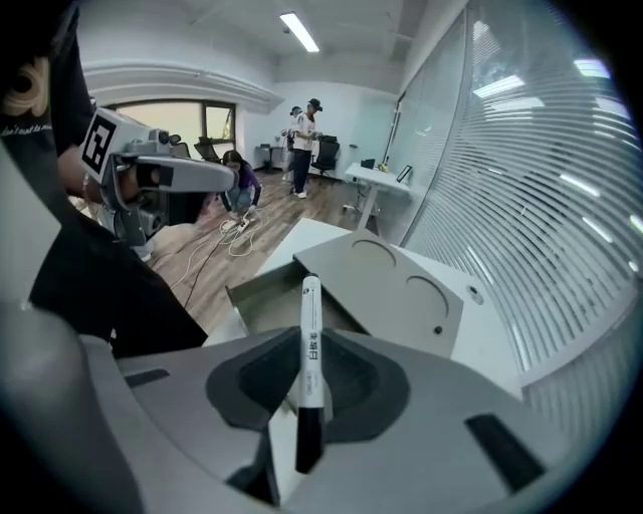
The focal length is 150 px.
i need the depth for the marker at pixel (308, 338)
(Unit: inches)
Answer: About 4.2 inches from the camera.
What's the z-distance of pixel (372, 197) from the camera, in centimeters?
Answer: Looks like 140.6 centimeters.
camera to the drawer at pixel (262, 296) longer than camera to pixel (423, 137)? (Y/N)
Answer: N
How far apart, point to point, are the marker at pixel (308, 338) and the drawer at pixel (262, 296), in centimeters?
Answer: Around 12.3 centimeters.
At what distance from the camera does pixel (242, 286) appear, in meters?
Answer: 0.181 meters from the camera.
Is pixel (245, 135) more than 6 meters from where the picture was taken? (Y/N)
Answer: N
